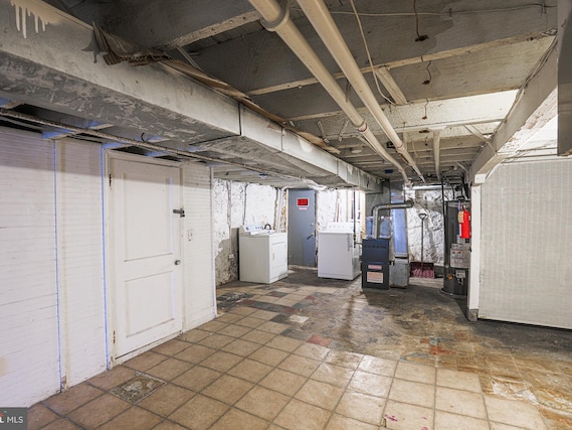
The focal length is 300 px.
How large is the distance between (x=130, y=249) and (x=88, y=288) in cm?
47

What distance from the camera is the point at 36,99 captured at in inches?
43.9

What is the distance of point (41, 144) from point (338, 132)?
2.22 m

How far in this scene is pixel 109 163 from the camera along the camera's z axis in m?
2.53

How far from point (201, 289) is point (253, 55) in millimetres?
2757

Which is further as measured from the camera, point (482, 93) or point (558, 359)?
point (558, 359)

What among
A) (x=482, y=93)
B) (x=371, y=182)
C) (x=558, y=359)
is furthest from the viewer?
(x=371, y=182)

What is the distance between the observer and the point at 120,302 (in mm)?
2604

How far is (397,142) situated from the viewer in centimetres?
222

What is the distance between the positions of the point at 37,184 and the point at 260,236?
11.8 ft

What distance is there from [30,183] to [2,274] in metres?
0.62

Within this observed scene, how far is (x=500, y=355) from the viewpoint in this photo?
2.73 metres

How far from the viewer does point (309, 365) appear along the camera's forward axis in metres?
2.55

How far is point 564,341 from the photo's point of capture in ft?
9.99

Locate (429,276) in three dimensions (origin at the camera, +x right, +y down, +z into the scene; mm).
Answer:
(2971, 1268, 6245)

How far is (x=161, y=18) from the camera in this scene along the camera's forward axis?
3.51 feet

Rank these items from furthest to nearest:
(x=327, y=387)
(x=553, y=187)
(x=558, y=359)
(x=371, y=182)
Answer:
(x=371, y=182)
(x=553, y=187)
(x=558, y=359)
(x=327, y=387)

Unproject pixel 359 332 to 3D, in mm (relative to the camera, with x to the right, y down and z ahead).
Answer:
(785, 1262, 3220)

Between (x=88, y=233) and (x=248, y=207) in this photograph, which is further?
(x=248, y=207)

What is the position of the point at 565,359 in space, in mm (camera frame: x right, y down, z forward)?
(2459, 1266, 2684)

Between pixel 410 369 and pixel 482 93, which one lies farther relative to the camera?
pixel 410 369

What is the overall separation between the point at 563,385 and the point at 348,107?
2.64 m

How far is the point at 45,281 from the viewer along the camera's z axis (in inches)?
82.5
